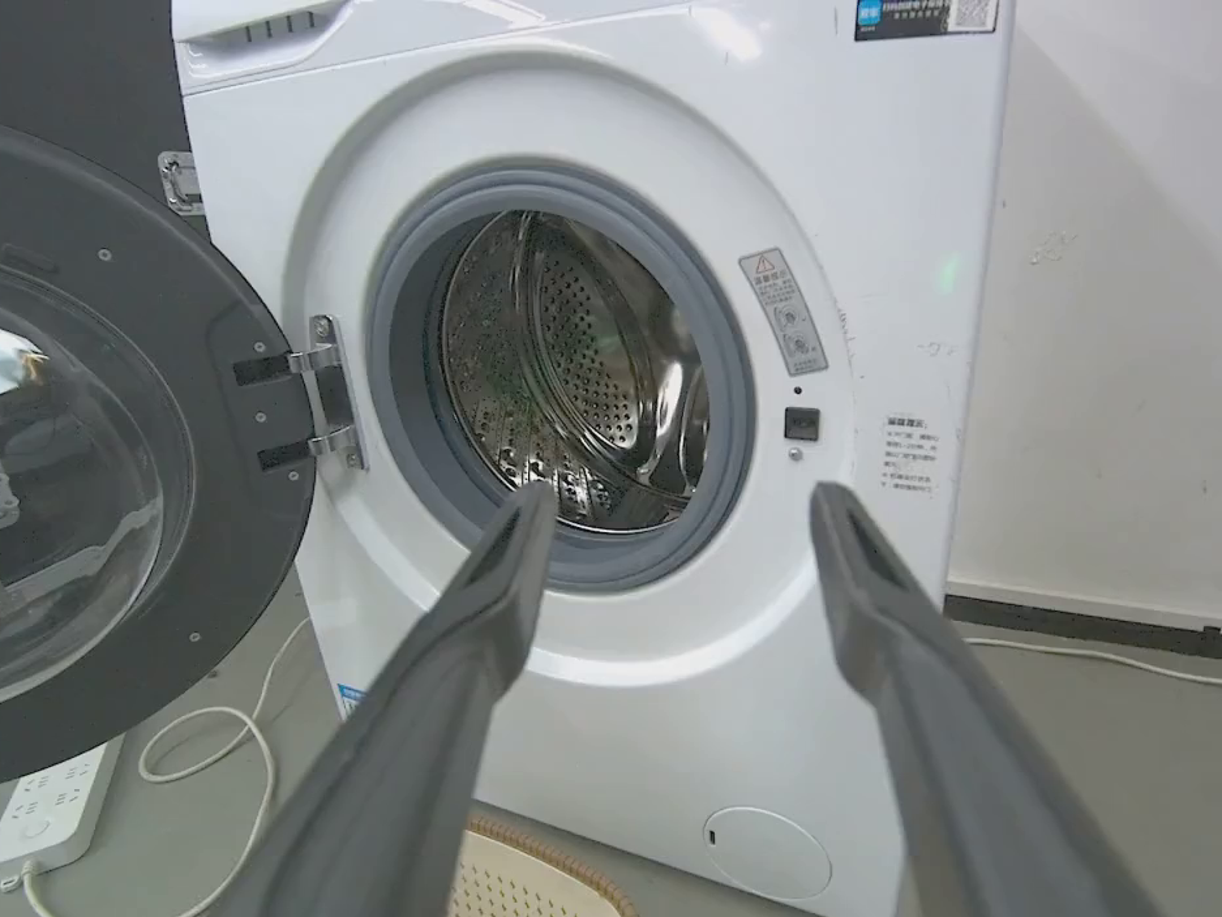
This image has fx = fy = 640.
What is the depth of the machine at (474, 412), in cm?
39.7
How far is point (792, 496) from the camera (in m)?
0.44
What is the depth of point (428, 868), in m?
0.06
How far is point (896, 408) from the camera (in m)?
0.37
